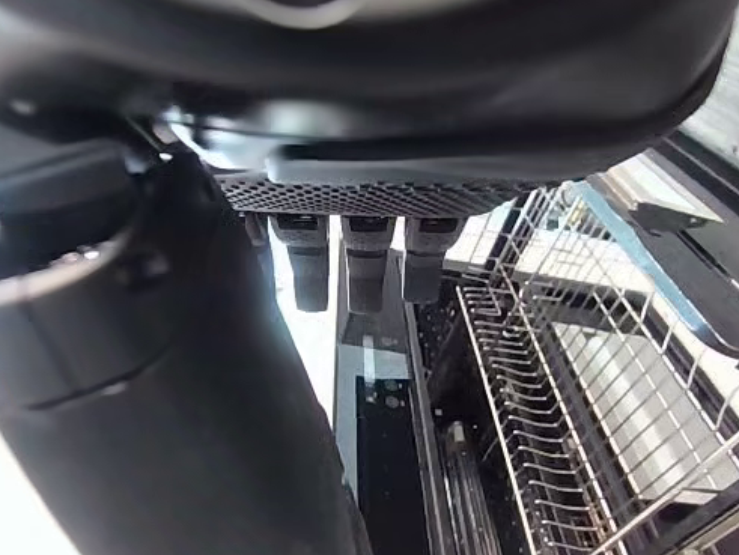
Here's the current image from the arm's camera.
Question: How far into the scene is point (386,188), counting from the camera?
Answer: around 0.089 m

Question: How much distance separates the camera from point (247,239)?
Answer: around 0.068 m

Question: Figure out whether point (307,230) or point (440,202) is nearer the camera.
Answer: point (440,202)

Question: Determine the distance from point (337,145) to point (247,239).
Answer: around 0.020 m

Question: Compute the depth of point (98,390) in camera coordinates.
Answer: around 0.051 m

